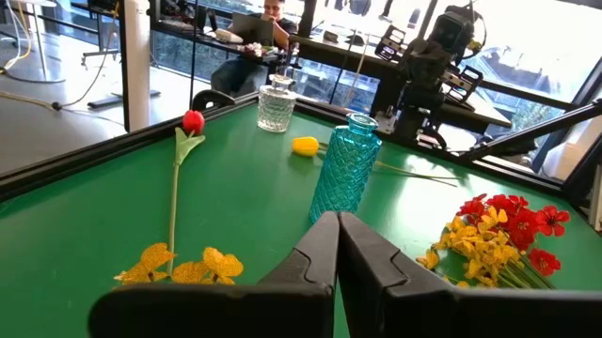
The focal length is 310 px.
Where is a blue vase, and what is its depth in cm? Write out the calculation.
Position in the image: (354, 145)
Endpoints: (323, 164), (367, 178)
Apparent size = √((367 - 323)² + (178 - 164)²) = 46 px
Physical size ≈ 5.3 cm
Depth = focal length · physical size / apparent size = 310 · 5.3 / 46 = 35.7 cm
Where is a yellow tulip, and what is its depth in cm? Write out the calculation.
Position in the image: (306, 145)
Endpoints: (293, 146), (319, 146)
Apparent size = 319 - 293 = 26 px
Physical size ≈ 4.8 cm
Depth = focal length · physical size / apparent size = 310 · 4.8 / 26 = 57.2 cm
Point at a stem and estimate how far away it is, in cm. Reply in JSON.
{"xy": [176, 167], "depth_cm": 41.1}
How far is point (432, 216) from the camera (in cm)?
46.1
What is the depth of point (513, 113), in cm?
331.1
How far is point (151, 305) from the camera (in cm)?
3.6
